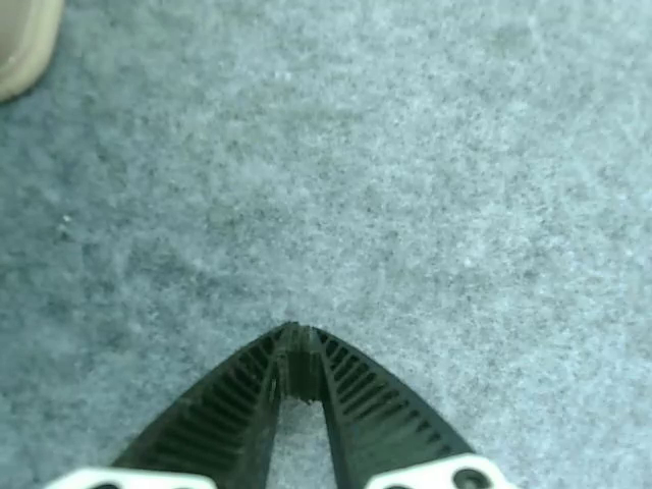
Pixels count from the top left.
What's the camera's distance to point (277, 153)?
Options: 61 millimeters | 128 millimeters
128 millimeters
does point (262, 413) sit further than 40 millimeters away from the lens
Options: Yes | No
Yes
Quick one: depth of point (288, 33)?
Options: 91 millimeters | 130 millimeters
130 millimeters
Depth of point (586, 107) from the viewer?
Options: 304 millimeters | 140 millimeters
140 millimeters
